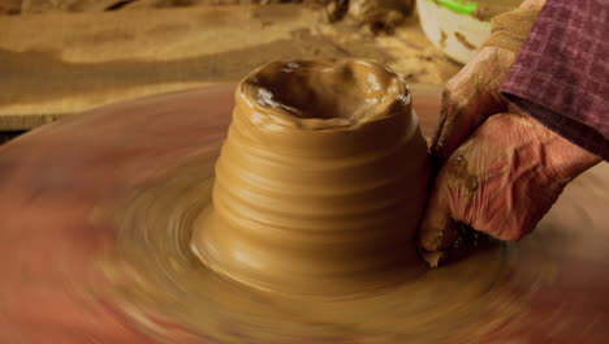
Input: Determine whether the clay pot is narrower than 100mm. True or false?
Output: false
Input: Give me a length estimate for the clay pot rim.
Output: 146mm
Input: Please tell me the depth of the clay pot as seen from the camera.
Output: 1048mm
